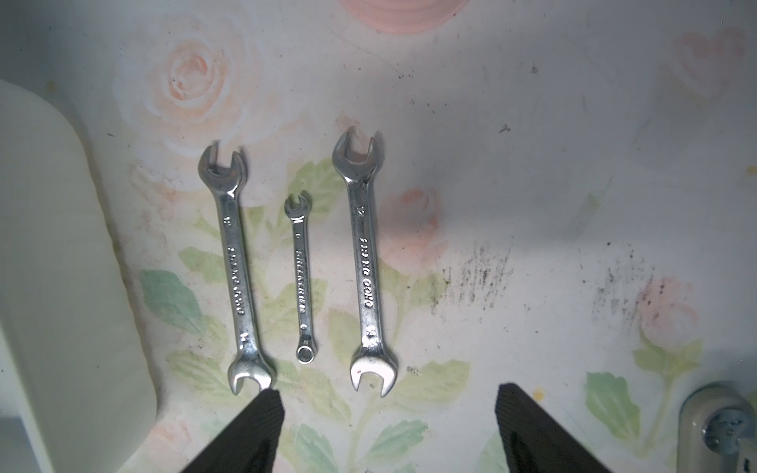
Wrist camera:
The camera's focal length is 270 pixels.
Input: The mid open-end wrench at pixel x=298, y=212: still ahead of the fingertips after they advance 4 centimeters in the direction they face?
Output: yes
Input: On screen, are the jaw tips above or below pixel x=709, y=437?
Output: above
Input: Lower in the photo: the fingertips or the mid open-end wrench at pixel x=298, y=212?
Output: the fingertips
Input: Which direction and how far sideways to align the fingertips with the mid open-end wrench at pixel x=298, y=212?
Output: 5.1 centimeters to the left
